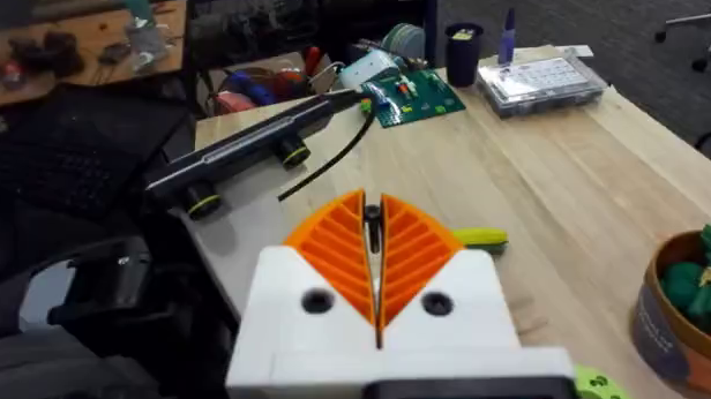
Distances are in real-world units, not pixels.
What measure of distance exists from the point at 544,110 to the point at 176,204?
26.97 inches

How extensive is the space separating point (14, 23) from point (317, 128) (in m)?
2.029

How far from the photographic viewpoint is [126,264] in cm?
31.9

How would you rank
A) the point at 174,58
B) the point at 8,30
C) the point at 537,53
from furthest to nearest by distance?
the point at 8,30, the point at 174,58, the point at 537,53

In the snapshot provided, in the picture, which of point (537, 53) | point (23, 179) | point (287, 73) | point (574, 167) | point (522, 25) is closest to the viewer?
point (574, 167)

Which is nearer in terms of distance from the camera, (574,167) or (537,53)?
(574,167)

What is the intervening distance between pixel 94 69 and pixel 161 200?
1.244 meters

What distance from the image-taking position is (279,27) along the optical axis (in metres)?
2.753

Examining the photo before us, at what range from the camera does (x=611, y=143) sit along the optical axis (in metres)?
0.662

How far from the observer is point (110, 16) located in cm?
152.2

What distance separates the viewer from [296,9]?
279.6cm

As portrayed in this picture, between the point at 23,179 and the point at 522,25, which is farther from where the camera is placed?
the point at 522,25

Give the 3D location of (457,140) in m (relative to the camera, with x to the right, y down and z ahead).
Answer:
(0.171, -0.100, 0.703)

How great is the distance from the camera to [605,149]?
652mm

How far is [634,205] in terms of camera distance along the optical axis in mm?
567

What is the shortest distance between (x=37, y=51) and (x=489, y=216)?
135.9 centimetres

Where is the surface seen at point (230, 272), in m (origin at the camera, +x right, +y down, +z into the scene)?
(-0.076, 0.044, 0.258)

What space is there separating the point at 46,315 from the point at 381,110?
24.03 inches

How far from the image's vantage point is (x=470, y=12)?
2940 millimetres

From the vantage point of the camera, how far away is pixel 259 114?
81.1 centimetres

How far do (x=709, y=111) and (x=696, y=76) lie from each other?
1.063 ft

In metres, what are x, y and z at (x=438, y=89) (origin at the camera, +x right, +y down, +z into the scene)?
(0.161, -0.216, 0.819)
